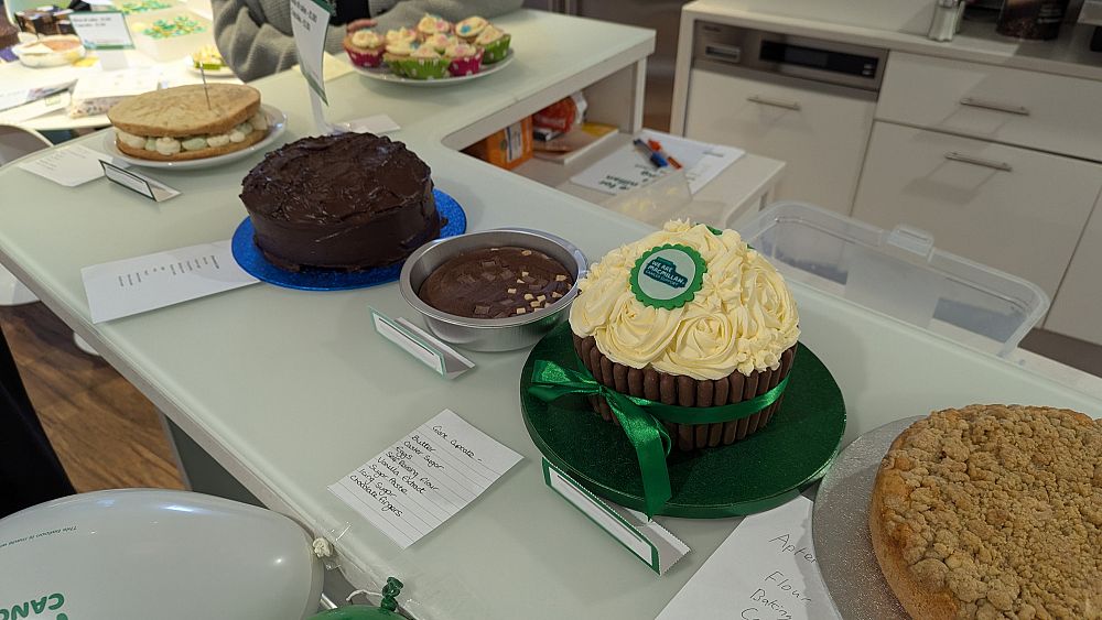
Prompt: Which one is closer to the lens, the metal bowl near column 490, row 327 or the green satin ribbon near column 643, row 419, in this image? Reply in plain English.
Response: The green satin ribbon, it seems.

Prompt: Which one is closer to the lens, the spot at pixel column 78, row 235 or the handwritten recipe card near column 424, row 477, in this image? Reply in plain English.
Response: The handwritten recipe card near column 424, row 477, it seems.

Prompt: Which one is closer to the lens, the spot at pixel column 1081, row 499 or the spot at pixel column 304, row 280, in this image? Reply in plain English.
Response: The spot at pixel column 1081, row 499, it seems.

Prompt: What's the camera depth reading for the spot at pixel column 226, row 311? Reply in plain English.
Response: The camera is 113.1cm from the spot at pixel column 226, row 311.

Prompt: What is the distance between the metal bowl near column 490, row 327 and the handwritten recipe card near column 424, row 477, measured point to point? Reply in plain English.
Response: I get 17.7cm.

Prompt: What's the distance between the green satin ribbon near column 643, row 419 and the spot at pixel column 1081, row 499? Reply in plain English.
Response: Estimated: 34.7cm.

